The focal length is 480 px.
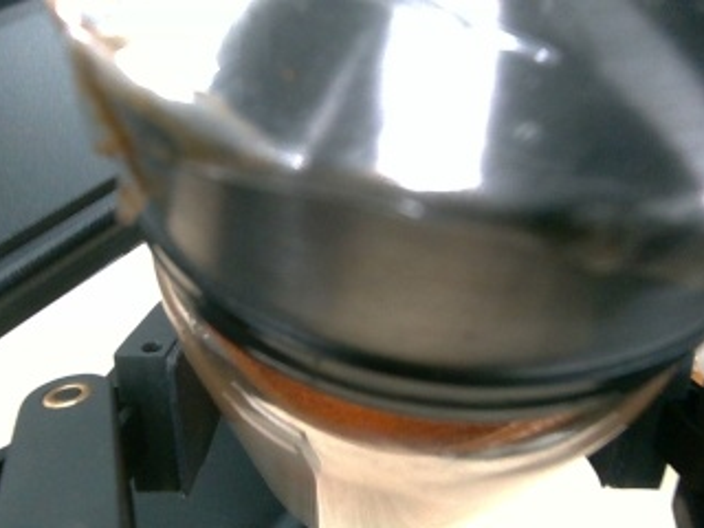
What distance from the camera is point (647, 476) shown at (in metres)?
0.08

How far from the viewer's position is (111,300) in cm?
45.9

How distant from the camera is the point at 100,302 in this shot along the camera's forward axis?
1.499ft

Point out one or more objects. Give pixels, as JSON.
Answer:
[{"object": "jar", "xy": [441, 254]}]

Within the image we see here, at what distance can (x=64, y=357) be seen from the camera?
421 mm
